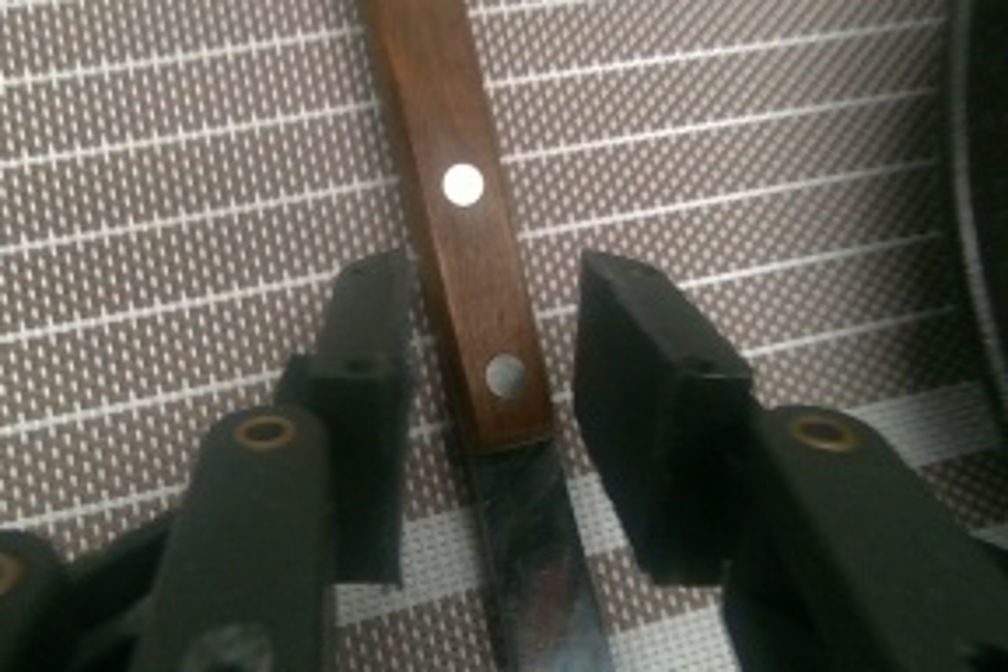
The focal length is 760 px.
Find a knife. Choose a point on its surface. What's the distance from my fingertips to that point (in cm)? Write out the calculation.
Where the fingertips would meet: at (484, 318), depth ~ 11.2 cm
Knife: at (428, 75), depth ~ 11.1 cm
Forward = object depth - fingertip depth = 11.1 - 11.2 = -0.1 cm
Right of the fingertips ~ -0.8 cm
Down from the fingertips ~ -3.5 cm
Total distance = sqrt(forward**2 + right**2 + down**2) = sqrt((-0.1)**2 + (-0.8)**2 + (-3.5)**2) = 3.6 cm
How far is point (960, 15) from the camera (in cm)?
10.8
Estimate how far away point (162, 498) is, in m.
0.105
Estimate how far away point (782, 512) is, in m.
0.059
